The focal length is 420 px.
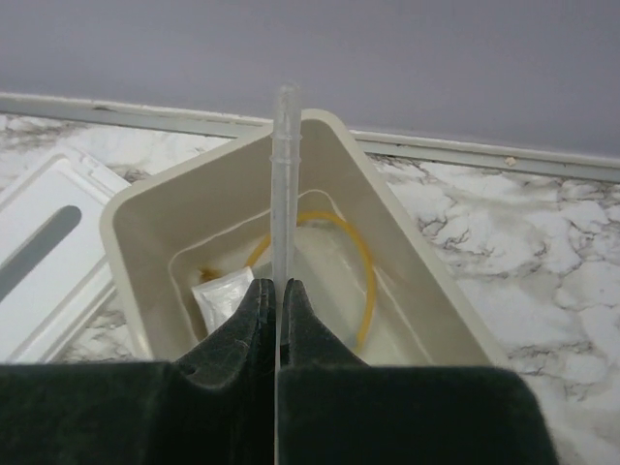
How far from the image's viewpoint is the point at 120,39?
0.473m

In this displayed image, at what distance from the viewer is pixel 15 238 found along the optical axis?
47.6cm

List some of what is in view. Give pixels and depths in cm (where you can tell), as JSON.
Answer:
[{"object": "amber rubber tubing coil", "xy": [370, 282], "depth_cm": 39.6}, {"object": "thin clear plastic pipette", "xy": [284, 165]}, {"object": "beige tub", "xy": [138, 199], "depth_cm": 33.7}]

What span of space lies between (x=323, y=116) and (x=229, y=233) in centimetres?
15.9

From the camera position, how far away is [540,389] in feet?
1.267

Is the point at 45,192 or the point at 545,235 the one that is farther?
the point at 45,192

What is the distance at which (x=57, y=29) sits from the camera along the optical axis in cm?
47.6

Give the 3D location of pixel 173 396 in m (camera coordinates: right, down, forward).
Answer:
(-0.012, 0.015, 0.037)

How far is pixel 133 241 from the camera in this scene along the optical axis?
34.2 cm

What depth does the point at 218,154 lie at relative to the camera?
1.129 ft

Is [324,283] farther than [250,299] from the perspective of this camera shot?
Yes

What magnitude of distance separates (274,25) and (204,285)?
26.7 cm

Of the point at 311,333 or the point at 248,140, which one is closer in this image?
the point at 311,333

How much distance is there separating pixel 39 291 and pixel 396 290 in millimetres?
379

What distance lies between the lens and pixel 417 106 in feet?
1.584

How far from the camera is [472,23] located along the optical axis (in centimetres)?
37.9

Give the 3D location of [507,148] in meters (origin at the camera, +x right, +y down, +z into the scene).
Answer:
(0.232, -0.099, 0.500)

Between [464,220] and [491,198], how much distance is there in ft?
0.141
